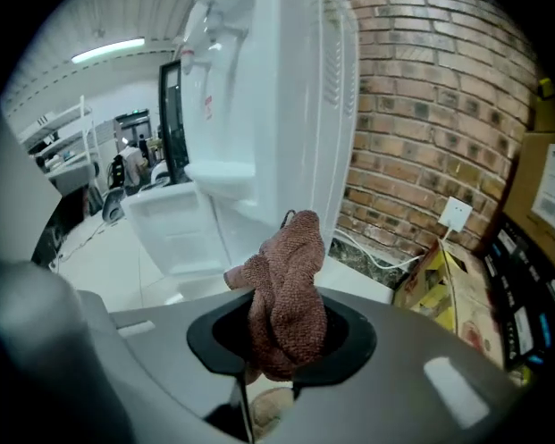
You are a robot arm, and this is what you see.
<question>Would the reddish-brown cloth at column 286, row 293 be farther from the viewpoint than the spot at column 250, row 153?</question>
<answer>no</answer>
